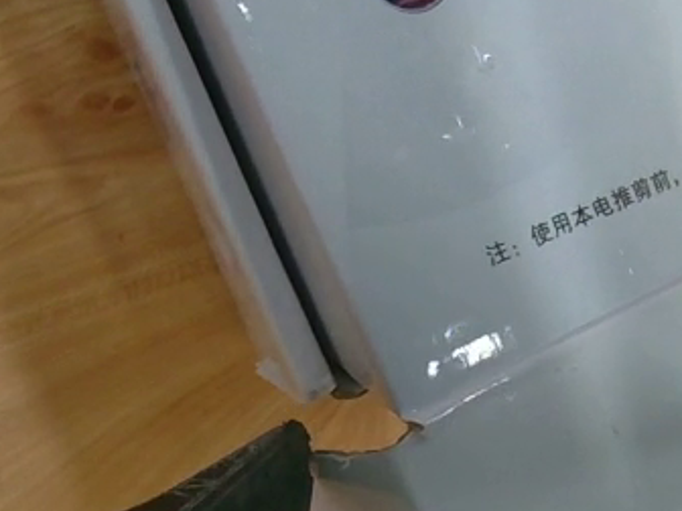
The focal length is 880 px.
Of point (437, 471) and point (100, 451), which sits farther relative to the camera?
point (100, 451)

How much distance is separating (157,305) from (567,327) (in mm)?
106

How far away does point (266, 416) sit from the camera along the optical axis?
0.216 meters

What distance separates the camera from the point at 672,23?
0.467ft

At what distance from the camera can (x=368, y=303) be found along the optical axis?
129 millimetres

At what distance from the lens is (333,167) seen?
0.130m

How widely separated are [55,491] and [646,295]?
0.138 meters

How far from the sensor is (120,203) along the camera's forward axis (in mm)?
207

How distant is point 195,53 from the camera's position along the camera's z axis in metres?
0.140

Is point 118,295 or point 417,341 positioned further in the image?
point 118,295

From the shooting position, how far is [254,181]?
0.141 meters

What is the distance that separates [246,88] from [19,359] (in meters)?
0.101

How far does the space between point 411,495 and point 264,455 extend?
0.022 meters

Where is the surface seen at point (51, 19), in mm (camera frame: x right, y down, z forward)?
(-57, -48, 203)

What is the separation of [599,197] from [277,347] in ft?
0.199

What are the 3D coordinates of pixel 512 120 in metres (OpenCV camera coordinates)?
(0.026, -0.021, 0.134)

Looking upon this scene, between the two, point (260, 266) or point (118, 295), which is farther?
point (118, 295)

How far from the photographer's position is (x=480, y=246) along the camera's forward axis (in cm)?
13.2

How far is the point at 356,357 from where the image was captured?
13.5 cm

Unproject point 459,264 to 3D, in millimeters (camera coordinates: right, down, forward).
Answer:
(18, 1, 131)

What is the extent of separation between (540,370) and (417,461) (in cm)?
2.4
